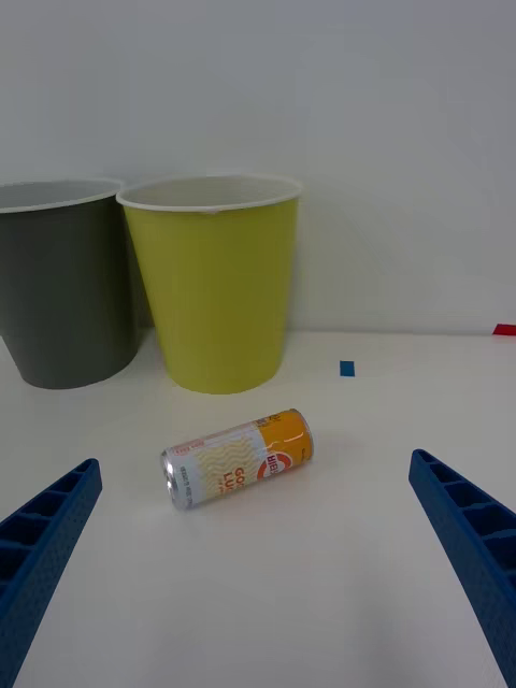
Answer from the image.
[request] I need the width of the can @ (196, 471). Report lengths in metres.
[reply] 0.052 m
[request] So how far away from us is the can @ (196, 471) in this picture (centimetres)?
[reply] 35.3 cm
